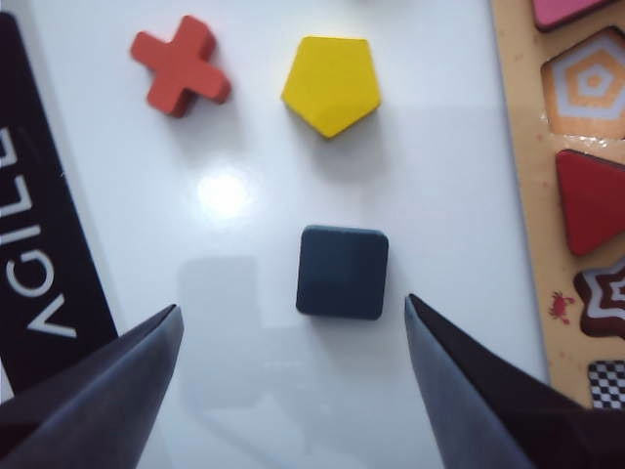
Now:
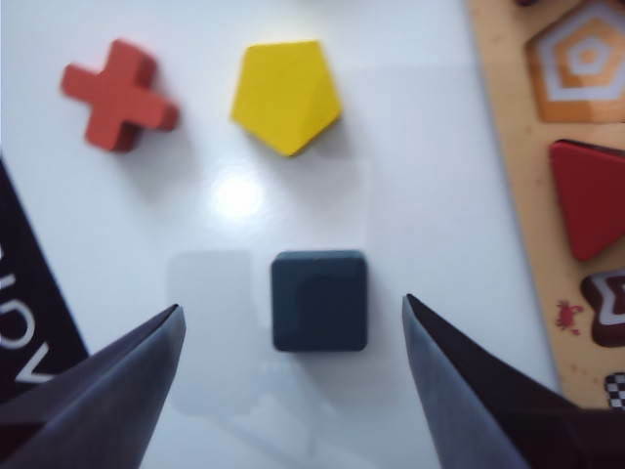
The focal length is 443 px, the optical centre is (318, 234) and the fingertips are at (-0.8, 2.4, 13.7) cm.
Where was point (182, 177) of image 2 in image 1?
[227, 146]
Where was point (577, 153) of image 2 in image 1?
[581, 162]
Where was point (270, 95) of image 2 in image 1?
[319, 82]
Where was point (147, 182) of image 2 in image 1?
[195, 147]
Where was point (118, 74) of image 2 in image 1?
[185, 46]
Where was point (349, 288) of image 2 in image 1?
[371, 261]
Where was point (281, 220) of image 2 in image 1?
[314, 195]
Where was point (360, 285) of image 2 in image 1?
[382, 259]
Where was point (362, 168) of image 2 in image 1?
[392, 159]
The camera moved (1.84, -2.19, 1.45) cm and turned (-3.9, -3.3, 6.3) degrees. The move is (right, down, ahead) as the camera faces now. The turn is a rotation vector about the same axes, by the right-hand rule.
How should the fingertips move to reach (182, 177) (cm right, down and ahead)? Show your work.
Same point in image 1: (227, 146)
Lens distortion: small
With the camera's turn undone = (227, 146) rotated by (3.9, 3.3, -6.3) degrees = (241, 125)
Parallax in x = 241 - 182 = 59 px
Pixels from centre = 241 - 318 = -77 px
Depth = (focal length · move right - pixels from centre · move ahead) / parallax = (443 · 1.84 - (-77) · 1.45) / 59 = (815.12 - (-111.65)) / 59 = 926.77 / 59 = 15.7 cm
Right of the camera = (x - centre x) · depth / focal length = (182 - 318) · 15.7 / 443 = -4.8 cm
Down from the camera = (y - centre y) · depth / focal length = (177 - 234) · 15.7 / 443 = -2.0 cm
From the fingertips = (right, down, depth) - fingertips = (-4.8, -2.0, 15.7) - (-0.8, 2.4, 13.7) = (-4.0, -4.4, 2.0) cm
Between the fingers? no
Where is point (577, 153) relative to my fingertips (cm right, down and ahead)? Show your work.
Same point in image 1: (581, 162)
Lens distortion: small
With the camera's turn undone = (581, 162) rotated by (3.9, 3.3, -6.3) degrees = (610, 96)
Parallax in y = 96 - 153 = -57 px
Pixels from centre = 96 - 234 = -138 px
Depth = (focal length · move down - pixels from centre · move ahead) / parallax = (443 · (-2.19) - (-138) · 1.45) / (-57) = (-970.17 - (-200.1)) / (-57) = -770.07 / (-57) = 13.5 cm
Right of the camera = (x - centre x) · depth / focal length = (577 - 318) · 13.5 / 443 = 7.9 cm
Down from the camera = (y - centre y) · depth / focal length = (153 - 234) · 13.5 / 443 = -2.5 cm
From the fingertips = (right, down, depth) - fingertips = (7.9, -2.5, 13.5) - (-0.8, 2.4, 13.7) = (8.7, -4.9, -0.2) cm
Between the fingers? no
